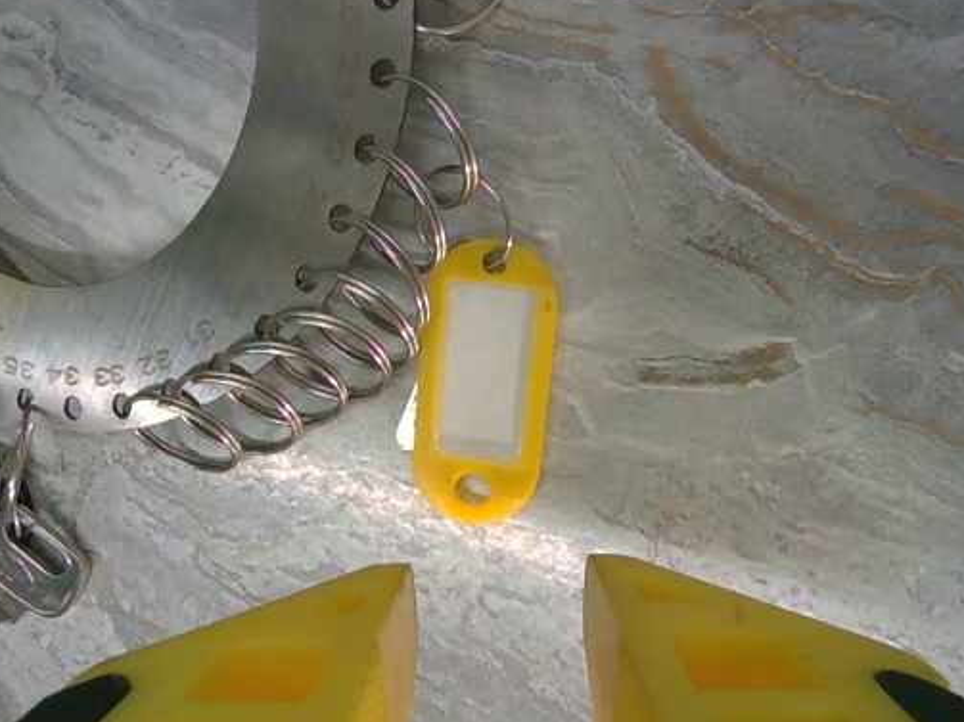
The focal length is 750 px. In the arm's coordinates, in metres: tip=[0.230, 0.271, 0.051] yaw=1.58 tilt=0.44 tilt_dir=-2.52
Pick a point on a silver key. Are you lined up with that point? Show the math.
Silver key: pixel (4, 577)
Spot straight below the gripper: (554, 504)
Error right in the picture ~ -0.115 m
Error up in the picture ~ -0.023 m
Picture right, in the arm's axes = (cos(yaw), sin(yaw)) = (cos(1.58), sin(1.58)) = (-0.009, 1.000)
Picture up, in the arm's axes = (-sin(yaw), cos(yaw)) = (-1.000, -0.009)
Move = error right * picture right + error up * picture up = -0.115 * (-0.009, 1.000) + (-0.023) * (-1.000, -0.009) = (0.024, -0.115) m
Goal = tip + move = (0.230, 0.271) + (0.024, -0.115) = (0.254, 0.156) m
Distance to move = sqrt(0.024**2 + (-0.115)**2) = 0.117 m
Lined up (within 0.02 m)? 0.117 >= 0.02, so no
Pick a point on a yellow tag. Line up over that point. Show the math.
Yellow tag: pixel (487, 380)
Spot straight below the gripper: (554, 504)
Error right in the picture ~ -0.011 m
Error up in the picture ~ 0.021 m
Picture right, in the arm's axes = (cos(yaw), sin(yaw)) = (cos(1.58), sin(1.58)) = (-0.009, 1.000)
Picture up, in the arm's axes = (-sin(yaw), cos(yaw)) = (-1.000, -0.009)
Move = error right * picture right + error up * picture up = -0.011 * (-0.009, 1.000) + 0.021 * (-1.000, -0.009) = (-0.021, -0.011) m
Goal = tip + move = (0.230, 0.271) + (-0.021, -0.011) = (0.209, 0.260) m
Distance to move = sqrt((-0.021)**2 + (-0.011)**2) = 0.024 m
Already lined up (within 0.02 m)? 0.024 >= 0.02, so no
